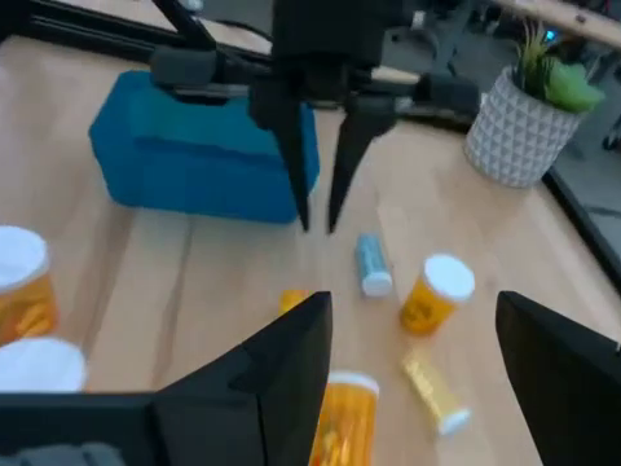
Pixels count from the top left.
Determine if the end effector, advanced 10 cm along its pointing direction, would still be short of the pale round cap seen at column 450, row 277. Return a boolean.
true
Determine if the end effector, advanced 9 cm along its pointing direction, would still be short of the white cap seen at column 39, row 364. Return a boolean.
false
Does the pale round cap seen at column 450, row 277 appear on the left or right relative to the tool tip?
right
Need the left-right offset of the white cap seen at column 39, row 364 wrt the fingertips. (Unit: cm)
left 17.2 cm
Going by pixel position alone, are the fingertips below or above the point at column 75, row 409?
above
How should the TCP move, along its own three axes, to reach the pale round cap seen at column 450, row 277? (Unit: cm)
right 5.1 cm, down 9.4 cm and forward 20.9 cm
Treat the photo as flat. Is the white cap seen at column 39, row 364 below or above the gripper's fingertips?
below
